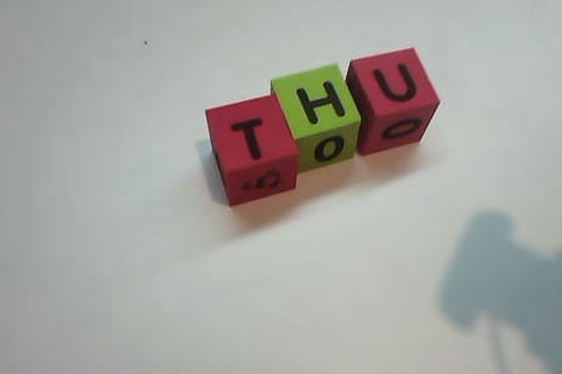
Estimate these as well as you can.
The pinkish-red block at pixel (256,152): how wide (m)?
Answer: about 0.051 m
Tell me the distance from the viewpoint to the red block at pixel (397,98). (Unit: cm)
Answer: about 39.0 cm
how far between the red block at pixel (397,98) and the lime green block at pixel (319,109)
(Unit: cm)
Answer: about 5.5 cm
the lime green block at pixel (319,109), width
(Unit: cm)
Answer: about 4.9 cm
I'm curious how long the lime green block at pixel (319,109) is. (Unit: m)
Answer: about 0.069 m
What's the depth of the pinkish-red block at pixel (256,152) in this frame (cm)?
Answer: about 36.5 cm
